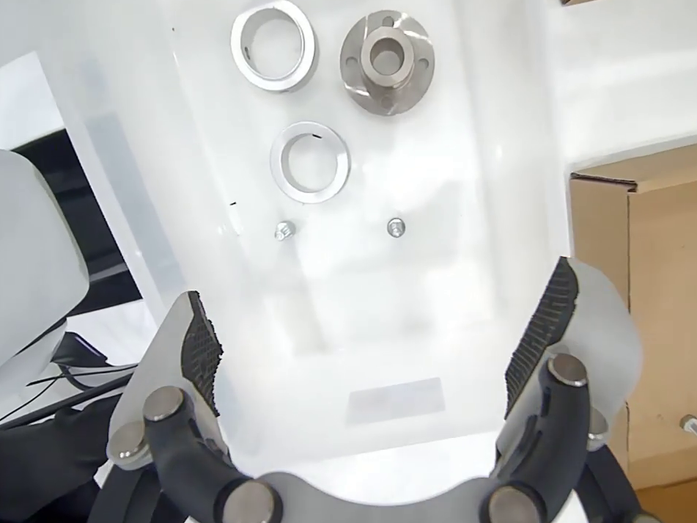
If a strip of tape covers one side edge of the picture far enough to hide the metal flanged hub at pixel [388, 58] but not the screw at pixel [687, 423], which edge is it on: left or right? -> Left
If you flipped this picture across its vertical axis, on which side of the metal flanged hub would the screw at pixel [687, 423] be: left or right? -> Left
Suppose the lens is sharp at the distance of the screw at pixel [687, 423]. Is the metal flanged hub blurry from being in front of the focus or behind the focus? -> In front of the focus
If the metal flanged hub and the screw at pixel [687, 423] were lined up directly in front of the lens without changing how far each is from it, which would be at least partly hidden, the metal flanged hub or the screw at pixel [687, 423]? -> The screw
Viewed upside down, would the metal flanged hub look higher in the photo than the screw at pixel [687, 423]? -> No
